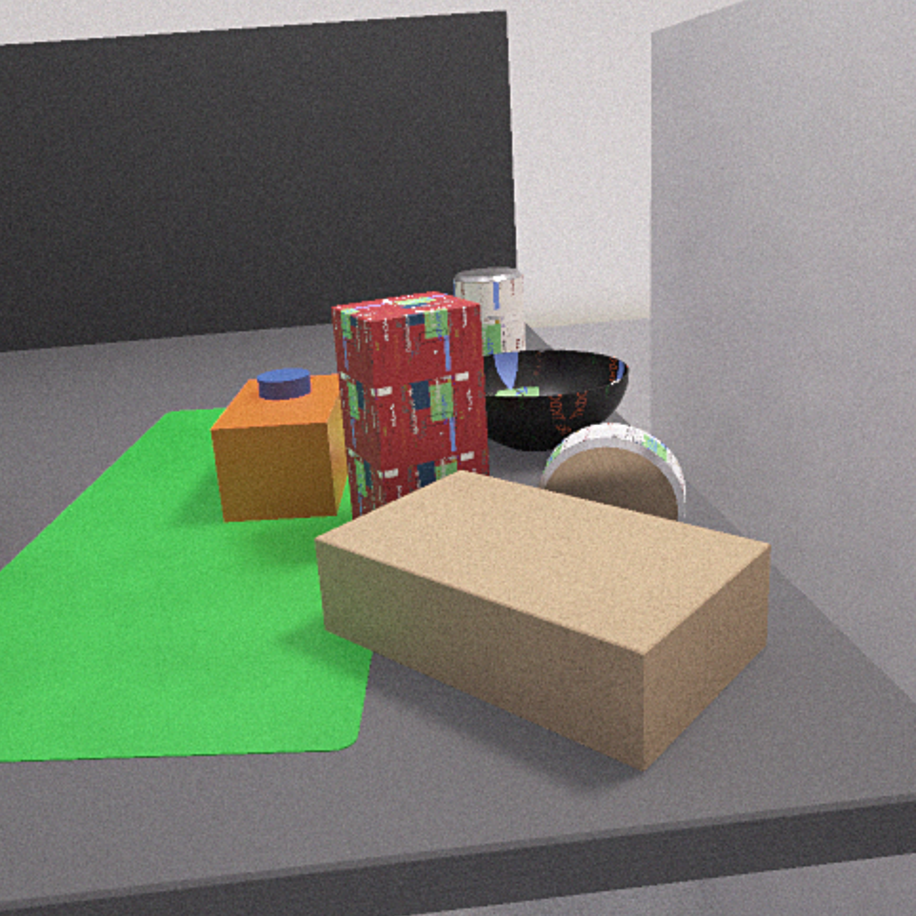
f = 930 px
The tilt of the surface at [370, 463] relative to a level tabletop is 90°.
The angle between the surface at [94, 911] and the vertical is 0°.
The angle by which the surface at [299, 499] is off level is 90°.
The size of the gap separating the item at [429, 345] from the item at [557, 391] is 6.8 cm.
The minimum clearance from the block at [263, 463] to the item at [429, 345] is 2.0 cm.
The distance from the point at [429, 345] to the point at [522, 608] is 21.1 cm.
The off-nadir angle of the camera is 70°.
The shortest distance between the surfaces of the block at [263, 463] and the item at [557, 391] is 7.9 cm.
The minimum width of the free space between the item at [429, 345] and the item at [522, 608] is 2.0 cm.
